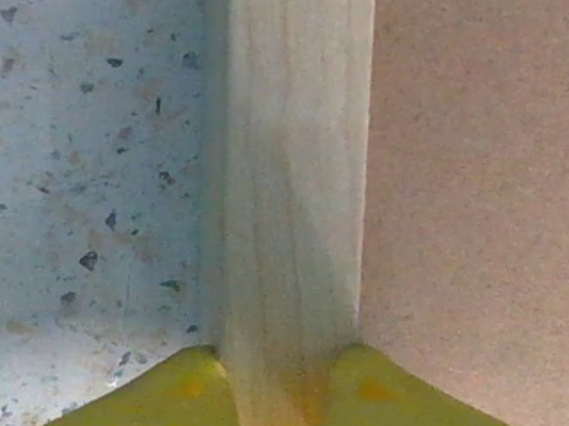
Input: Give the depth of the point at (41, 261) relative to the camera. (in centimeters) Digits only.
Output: 10.5
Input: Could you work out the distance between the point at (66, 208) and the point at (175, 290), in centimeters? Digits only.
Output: 2.1
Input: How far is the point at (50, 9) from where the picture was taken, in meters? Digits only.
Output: 0.097
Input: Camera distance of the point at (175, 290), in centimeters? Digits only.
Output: 11.1
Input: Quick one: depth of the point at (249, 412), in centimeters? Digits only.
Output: 7.6
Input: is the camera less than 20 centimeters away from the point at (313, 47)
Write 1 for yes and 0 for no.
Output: 1
